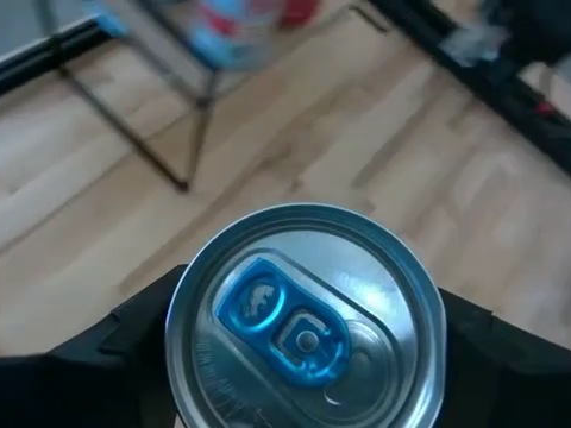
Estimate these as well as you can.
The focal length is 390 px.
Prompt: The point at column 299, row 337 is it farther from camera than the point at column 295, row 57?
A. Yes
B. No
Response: B.

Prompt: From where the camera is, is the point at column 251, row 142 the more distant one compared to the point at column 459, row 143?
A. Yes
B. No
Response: B.

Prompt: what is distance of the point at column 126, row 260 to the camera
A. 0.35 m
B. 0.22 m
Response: A.

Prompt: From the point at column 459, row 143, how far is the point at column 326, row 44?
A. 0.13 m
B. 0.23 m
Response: B.

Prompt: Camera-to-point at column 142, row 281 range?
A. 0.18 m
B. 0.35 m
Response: B.

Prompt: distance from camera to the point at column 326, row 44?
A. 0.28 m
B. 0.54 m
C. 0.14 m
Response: B.

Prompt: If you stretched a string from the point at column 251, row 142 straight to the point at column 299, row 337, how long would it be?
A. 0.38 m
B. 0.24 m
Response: A.

